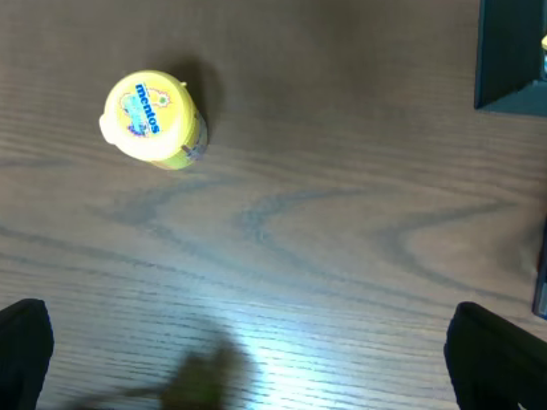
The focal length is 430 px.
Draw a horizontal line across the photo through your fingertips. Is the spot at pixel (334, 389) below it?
yes

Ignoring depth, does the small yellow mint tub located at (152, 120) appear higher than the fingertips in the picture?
yes

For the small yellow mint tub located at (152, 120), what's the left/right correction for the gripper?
left by 5.6 cm

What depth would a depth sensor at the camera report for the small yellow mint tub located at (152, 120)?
26.2 cm

